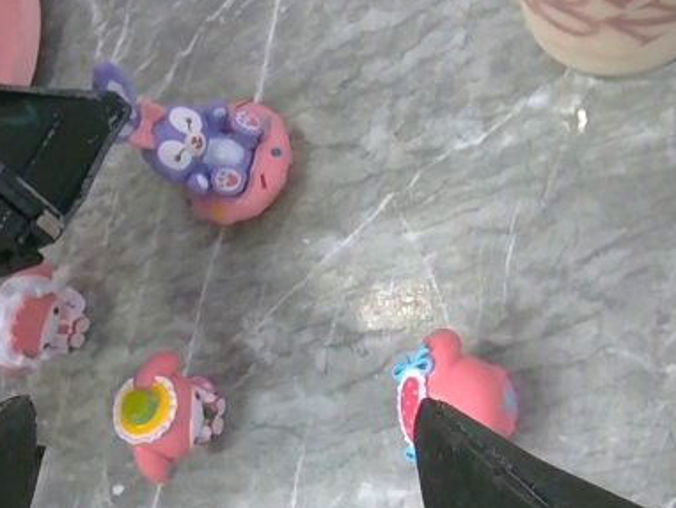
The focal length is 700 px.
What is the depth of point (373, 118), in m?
0.327
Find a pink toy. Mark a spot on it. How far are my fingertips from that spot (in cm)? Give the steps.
Where the fingertips would meet: at (224, 416), depth ≈ 14.9 cm
Pink toy: at (439, 370), depth ≈ 25.5 cm
Forward = object depth - fingertip depth = 25.5 - 14.9 = 10.6 cm
Right of the fingertips ≈ 7.5 cm
Down from the fingertips ≈ -0.4 cm
Distance = √(forward² + right² + down²) = √(10.6² + 7.5² + (-0.4)²) = 13.0 cm
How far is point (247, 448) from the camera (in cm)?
35.0
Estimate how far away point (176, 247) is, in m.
0.377
